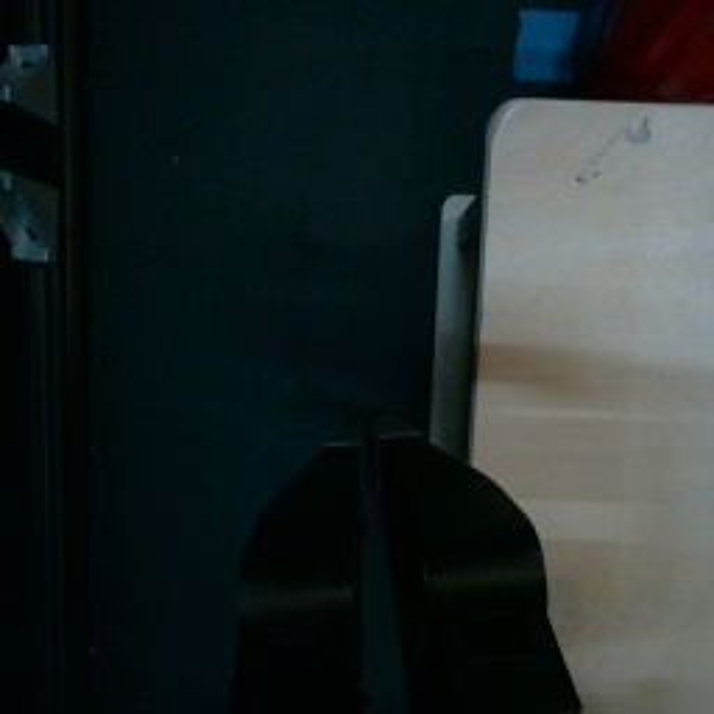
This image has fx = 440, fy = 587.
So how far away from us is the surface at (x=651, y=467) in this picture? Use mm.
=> 121 millimetres
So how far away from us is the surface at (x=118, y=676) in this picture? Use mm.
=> 259 millimetres
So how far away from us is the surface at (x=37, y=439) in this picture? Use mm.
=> 238 millimetres
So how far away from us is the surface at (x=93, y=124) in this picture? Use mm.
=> 230 millimetres
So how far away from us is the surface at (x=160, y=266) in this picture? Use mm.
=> 235 millimetres
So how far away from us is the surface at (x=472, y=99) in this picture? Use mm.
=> 215 millimetres
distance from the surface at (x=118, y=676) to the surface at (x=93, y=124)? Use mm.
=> 239 millimetres
